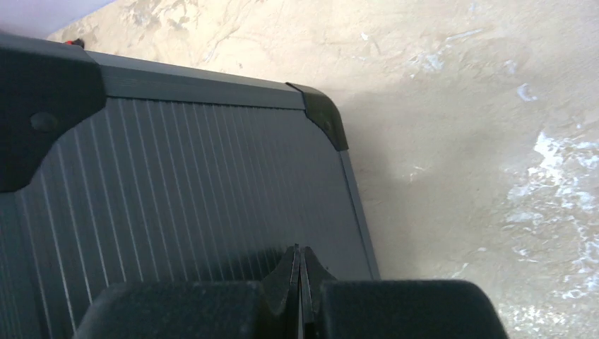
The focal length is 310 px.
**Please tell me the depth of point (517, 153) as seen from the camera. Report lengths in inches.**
That's 9.0 inches.

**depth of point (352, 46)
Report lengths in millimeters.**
The depth is 285 millimeters.

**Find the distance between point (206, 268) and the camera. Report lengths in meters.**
0.128 meters or so.

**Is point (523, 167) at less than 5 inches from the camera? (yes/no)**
no

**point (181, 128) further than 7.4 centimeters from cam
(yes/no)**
yes

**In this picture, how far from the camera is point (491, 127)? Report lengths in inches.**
It's about 9.3 inches away.

